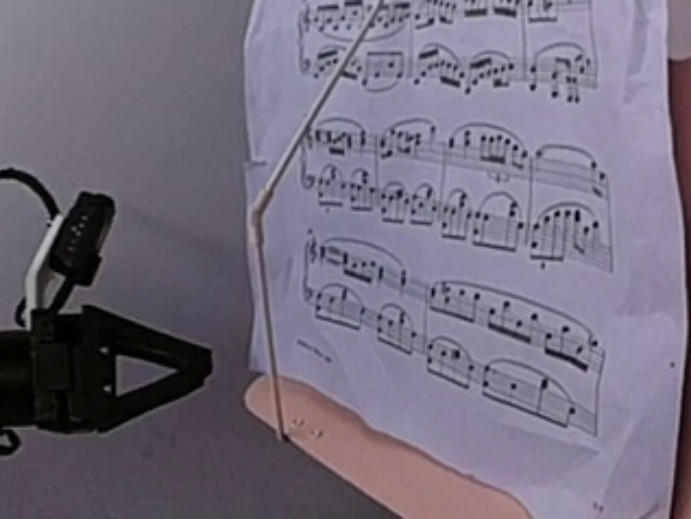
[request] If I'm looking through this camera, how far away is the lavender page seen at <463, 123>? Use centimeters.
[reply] 22
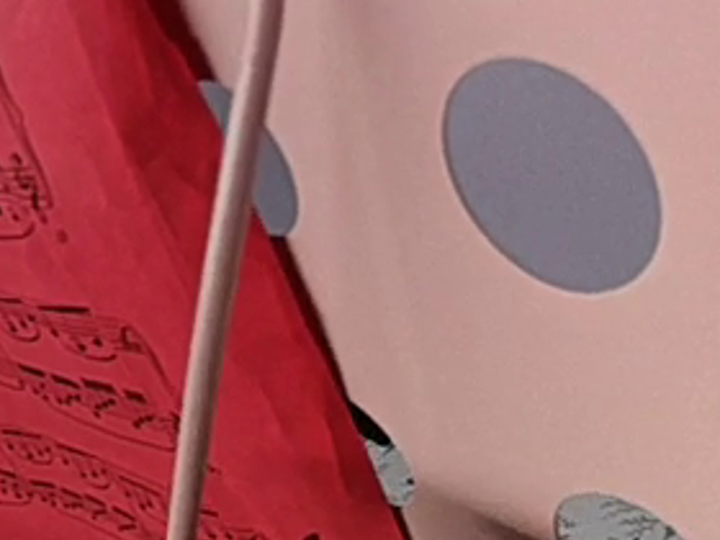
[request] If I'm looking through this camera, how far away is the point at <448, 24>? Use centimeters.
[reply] 6
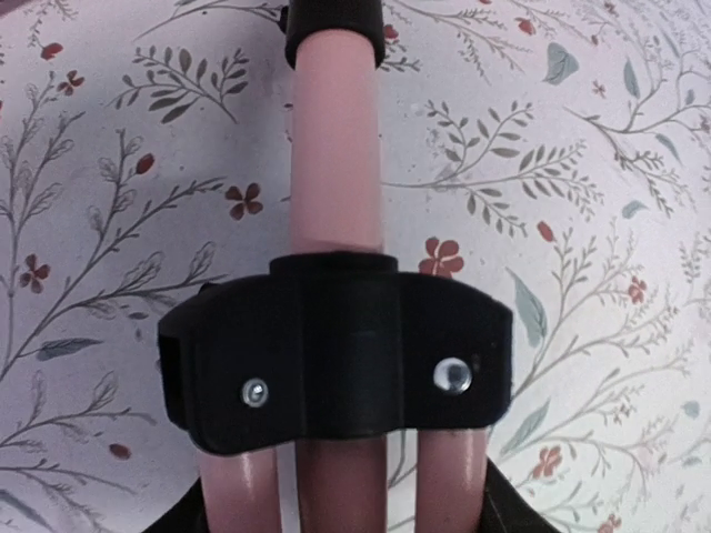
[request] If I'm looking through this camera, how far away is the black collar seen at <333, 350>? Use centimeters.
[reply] 6
